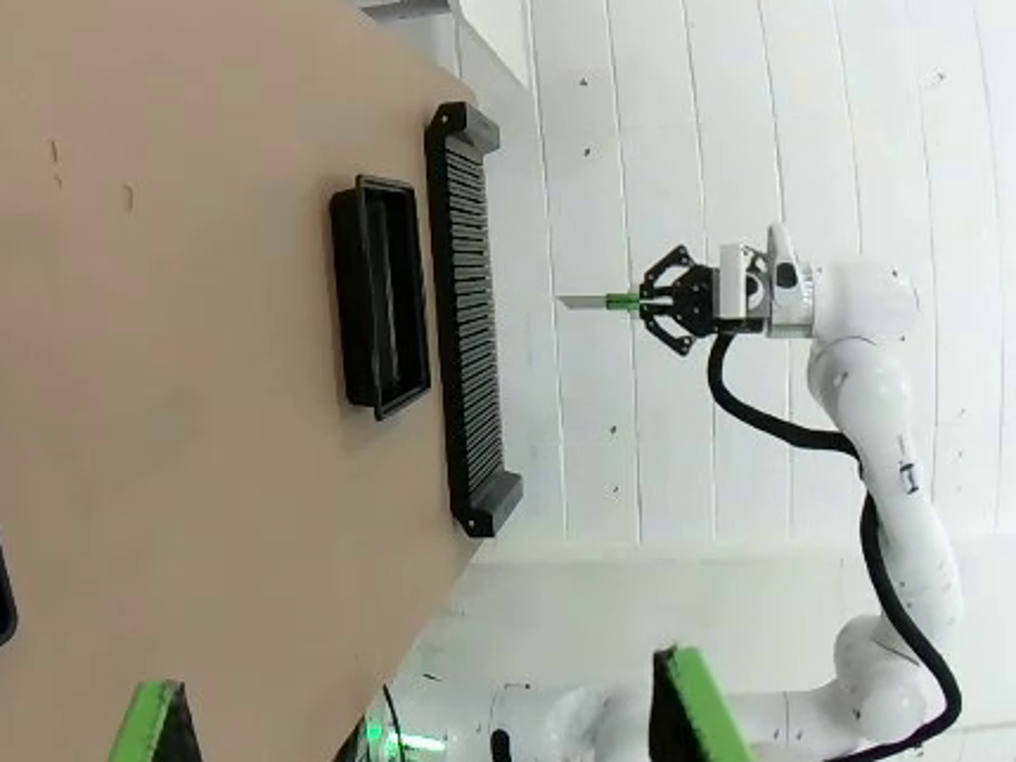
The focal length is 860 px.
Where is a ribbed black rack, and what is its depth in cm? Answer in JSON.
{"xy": [463, 136], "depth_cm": 89.1}
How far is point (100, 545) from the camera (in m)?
0.366
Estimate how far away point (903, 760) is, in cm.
204.1
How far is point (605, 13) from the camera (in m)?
1.898
